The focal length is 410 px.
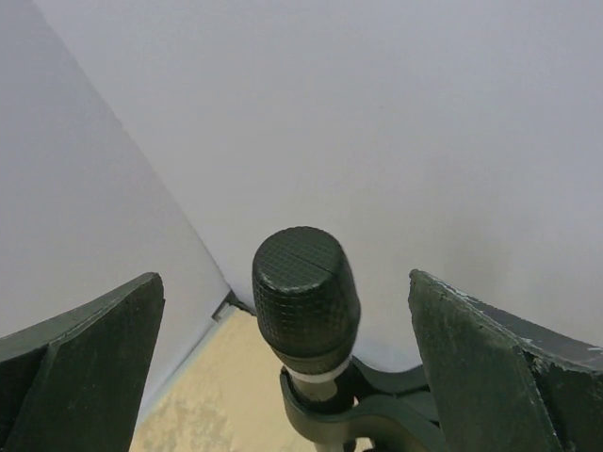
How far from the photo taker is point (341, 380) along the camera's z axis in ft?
0.723

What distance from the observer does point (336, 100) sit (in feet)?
0.946

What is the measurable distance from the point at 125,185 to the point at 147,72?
0.634ft

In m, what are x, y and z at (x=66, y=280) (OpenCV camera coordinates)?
(-0.304, 0.070, 0.514)

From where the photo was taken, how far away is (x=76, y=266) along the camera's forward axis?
0.520m

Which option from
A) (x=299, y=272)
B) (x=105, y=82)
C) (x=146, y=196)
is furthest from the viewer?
(x=146, y=196)

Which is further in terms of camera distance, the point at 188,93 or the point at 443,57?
the point at 188,93

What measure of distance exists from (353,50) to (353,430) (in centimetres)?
22.3

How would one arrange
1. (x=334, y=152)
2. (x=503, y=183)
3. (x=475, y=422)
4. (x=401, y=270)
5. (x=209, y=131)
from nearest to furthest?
(x=475, y=422)
(x=503, y=183)
(x=334, y=152)
(x=401, y=270)
(x=209, y=131)

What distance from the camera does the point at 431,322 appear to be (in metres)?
0.121

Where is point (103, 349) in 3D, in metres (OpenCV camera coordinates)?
(-0.045, 0.028, 0.090)

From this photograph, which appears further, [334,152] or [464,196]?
[334,152]

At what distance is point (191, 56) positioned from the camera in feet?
1.150

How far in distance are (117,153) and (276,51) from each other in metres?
0.334

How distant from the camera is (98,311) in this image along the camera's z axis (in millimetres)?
92

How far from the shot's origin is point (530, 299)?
311 mm

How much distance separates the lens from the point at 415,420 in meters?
0.213

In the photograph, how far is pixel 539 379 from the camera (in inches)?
2.76

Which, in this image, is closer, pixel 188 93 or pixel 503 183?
pixel 503 183

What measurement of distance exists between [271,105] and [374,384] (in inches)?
8.78

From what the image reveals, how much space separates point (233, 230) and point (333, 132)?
0.281 metres

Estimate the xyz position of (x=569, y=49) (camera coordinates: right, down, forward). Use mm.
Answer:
(120, -79, 186)

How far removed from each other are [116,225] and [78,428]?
517 mm
